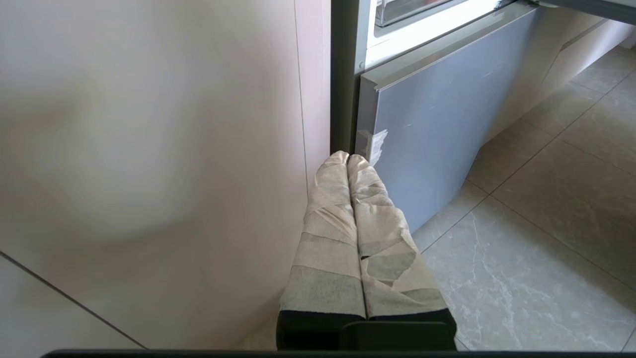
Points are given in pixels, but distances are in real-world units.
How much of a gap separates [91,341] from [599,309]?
1.442 metres

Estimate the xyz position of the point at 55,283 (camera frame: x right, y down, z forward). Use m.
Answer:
(-0.373, 0.147, 0.463)

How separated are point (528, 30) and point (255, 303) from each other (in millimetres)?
1025

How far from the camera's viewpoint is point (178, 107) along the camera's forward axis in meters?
0.425

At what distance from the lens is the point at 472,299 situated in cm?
109.9

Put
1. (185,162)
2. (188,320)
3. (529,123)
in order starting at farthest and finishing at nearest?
(529,123), (188,320), (185,162)

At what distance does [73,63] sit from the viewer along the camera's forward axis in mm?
324

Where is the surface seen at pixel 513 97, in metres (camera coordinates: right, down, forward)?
(0.805, -0.341, 1.319)

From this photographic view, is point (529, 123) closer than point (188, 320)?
No

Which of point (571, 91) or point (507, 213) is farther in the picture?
point (571, 91)

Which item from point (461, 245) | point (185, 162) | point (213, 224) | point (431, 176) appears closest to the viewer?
point (185, 162)

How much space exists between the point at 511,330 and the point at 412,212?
49.3 centimetres

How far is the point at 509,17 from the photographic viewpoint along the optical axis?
0.738 meters

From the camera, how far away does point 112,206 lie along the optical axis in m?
0.449

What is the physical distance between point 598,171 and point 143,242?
72.12 inches

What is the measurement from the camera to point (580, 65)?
5.776ft

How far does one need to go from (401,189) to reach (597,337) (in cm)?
82.3

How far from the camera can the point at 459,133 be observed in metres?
0.915

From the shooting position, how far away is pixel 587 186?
55.26 inches

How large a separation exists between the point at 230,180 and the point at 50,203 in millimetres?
248

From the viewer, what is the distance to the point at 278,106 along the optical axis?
0.540 meters

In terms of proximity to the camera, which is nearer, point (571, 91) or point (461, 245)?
point (461, 245)

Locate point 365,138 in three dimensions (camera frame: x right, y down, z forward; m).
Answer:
(0.097, -0.085, 0.646)
